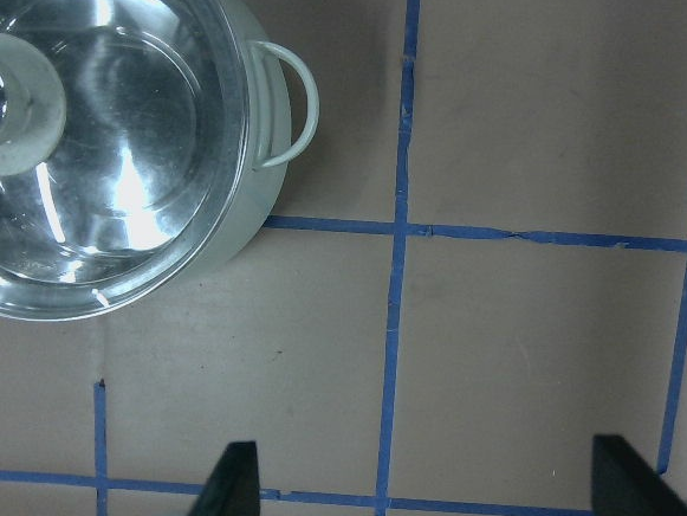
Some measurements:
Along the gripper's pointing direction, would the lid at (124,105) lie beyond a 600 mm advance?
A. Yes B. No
B.
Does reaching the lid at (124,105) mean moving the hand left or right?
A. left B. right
A.
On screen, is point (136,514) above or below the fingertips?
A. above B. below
B.
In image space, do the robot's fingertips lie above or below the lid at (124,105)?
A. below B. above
A.
